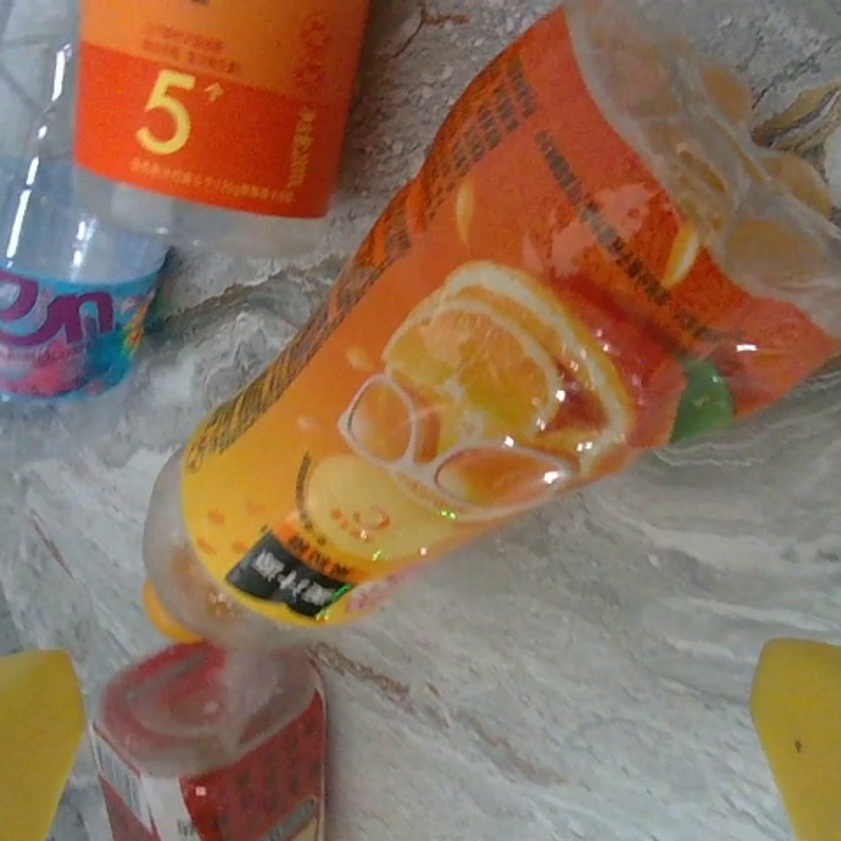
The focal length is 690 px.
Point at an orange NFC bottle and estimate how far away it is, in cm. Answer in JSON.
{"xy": [216, 104], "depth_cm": 13.0}
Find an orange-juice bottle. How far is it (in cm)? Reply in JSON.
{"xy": [601, 275], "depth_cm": 7.7}
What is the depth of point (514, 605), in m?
0.178
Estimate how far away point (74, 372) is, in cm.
21.8
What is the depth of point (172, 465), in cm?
16.7
